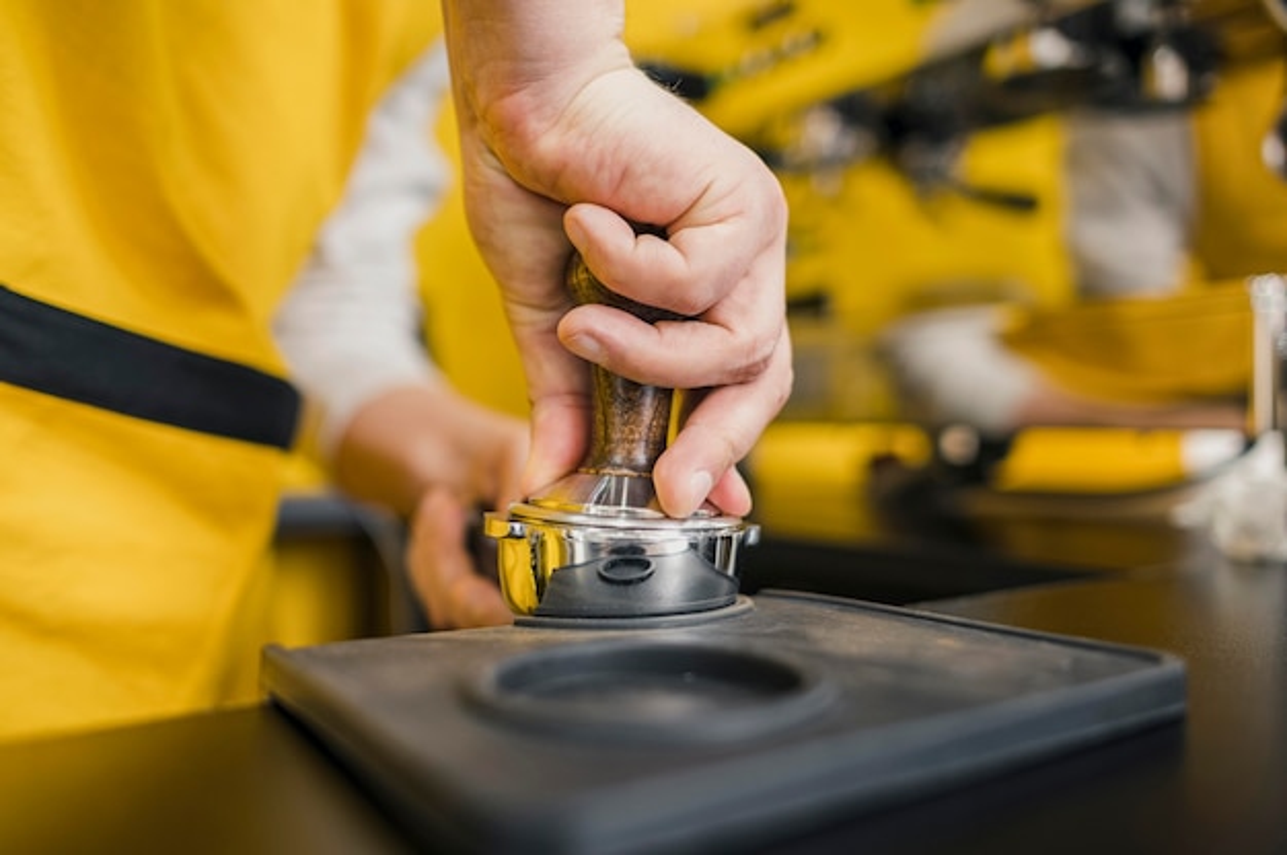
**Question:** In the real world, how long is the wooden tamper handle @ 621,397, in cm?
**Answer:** About 6.6 cm.

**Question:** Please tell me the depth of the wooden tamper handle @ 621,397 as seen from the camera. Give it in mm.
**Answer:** Approximately 487 mm.

